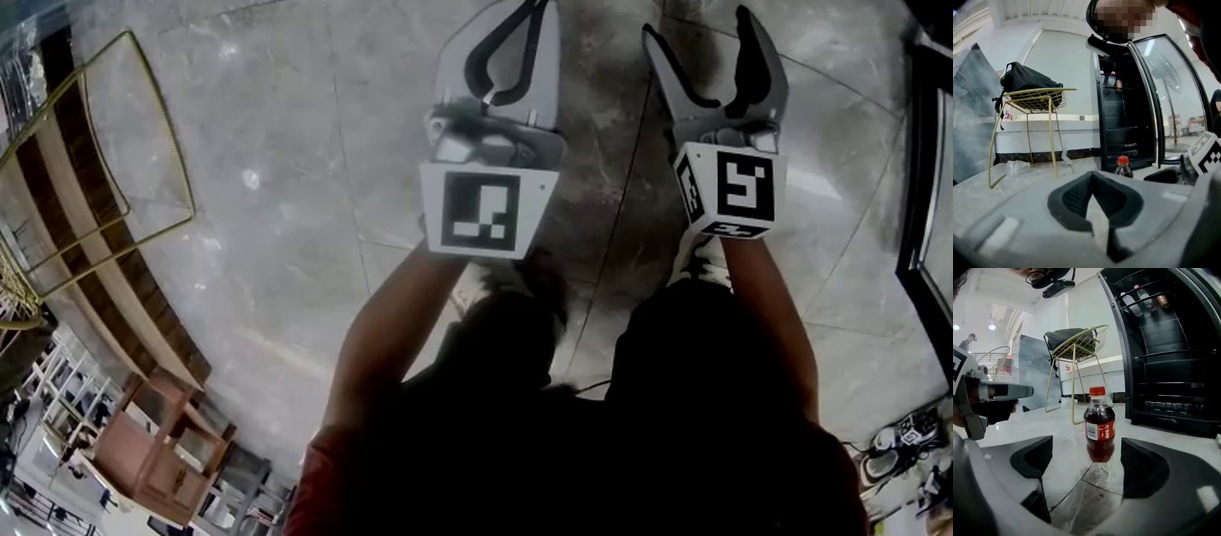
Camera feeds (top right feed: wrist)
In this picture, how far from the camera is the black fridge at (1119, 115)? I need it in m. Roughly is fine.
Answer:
It's about 0.74 meters away.
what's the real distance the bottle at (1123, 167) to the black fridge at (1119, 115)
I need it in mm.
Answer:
That's roughly 649 millimeters.
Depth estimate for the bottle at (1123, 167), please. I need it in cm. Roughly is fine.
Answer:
Looks like 20 centimeters.
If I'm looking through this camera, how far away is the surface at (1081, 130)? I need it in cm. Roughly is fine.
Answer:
Estimated at 83 centimeters.
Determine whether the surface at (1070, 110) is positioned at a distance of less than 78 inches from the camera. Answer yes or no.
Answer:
Yes.
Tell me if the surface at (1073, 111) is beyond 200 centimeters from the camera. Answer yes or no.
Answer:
No.
